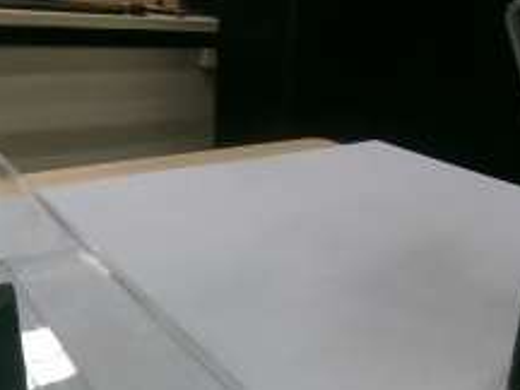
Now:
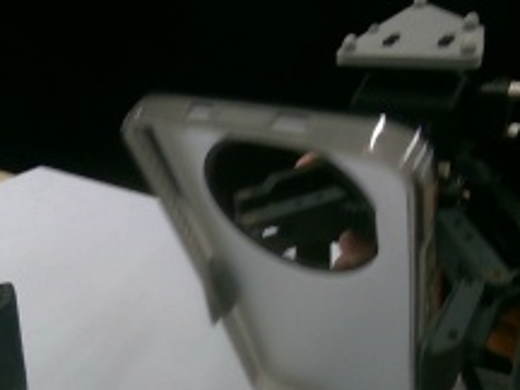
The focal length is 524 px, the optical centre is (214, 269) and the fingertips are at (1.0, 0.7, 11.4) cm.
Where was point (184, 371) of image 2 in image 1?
[494, 280]
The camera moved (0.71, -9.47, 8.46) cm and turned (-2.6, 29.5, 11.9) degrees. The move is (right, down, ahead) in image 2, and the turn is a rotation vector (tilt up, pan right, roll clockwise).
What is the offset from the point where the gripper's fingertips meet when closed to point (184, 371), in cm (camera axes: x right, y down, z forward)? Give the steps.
Same point in image 1: (494, 280)
Lens distortion: small
Without the rotation = (494, 280) rotated by (2.6, -29.5, -11.9) degrees = (198, 231)
Disparity in y = 231 − 371 = -140 px
Pixels from centre = 231 − 269 = -38 px
Depth = (focal length × move down − pixels from centre × move ahead) / disparity = (524 × (-9.47) − (-38) × 8.46) / (-140) = (-4962.28 − (-321.48)) / (-140) = -4640.8 / (-140) = 33.1 cm
Right of the camera = (x − centre x) × depth / focal length = (184 − 214) × 33.1 / 524 = -1.9 cm
Down from the camera = (y − centre y) × depth / focal length = (371 − 269) × 33.1 / 524 = 6.4 cm
Offset = (right, down, depth) − fingertips = (-1.9, 6.4, 33.1) − (1.0, 0.7, 11.4) = (-2.9, 5.7, 21.7) cm
Between the fingers? no
